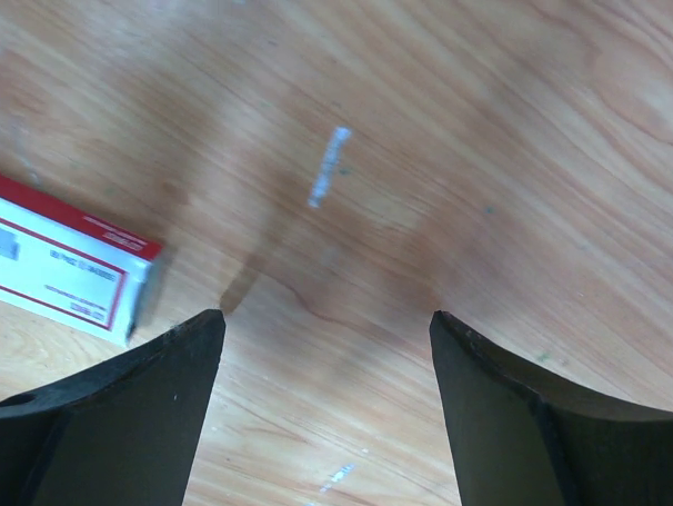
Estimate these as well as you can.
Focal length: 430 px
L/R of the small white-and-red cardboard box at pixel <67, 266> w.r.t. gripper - Left.
